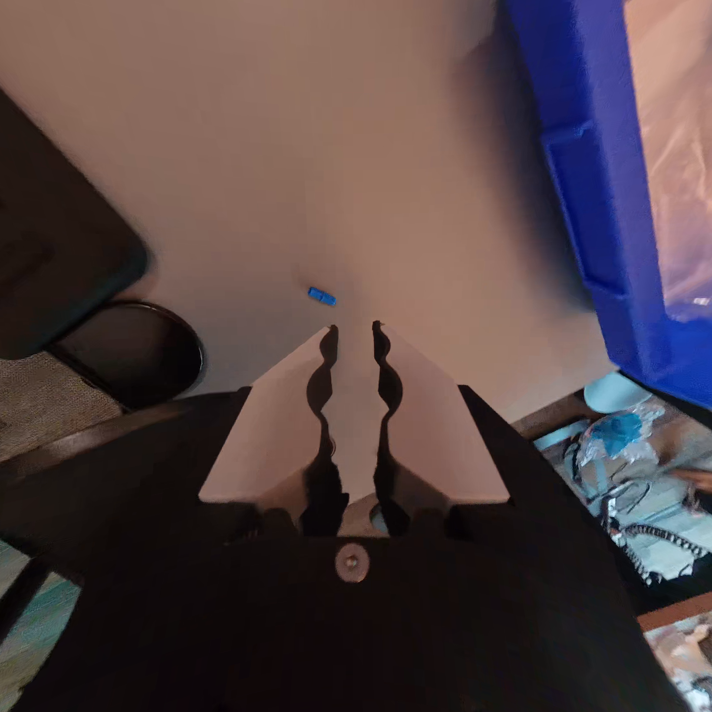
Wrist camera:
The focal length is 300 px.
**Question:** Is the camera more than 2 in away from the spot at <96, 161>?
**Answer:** yep

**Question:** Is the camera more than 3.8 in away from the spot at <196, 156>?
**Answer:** yep

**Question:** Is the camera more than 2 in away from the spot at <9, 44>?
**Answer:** yep

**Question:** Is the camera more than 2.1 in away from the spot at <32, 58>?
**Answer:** yep

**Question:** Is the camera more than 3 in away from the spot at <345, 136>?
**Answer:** yep

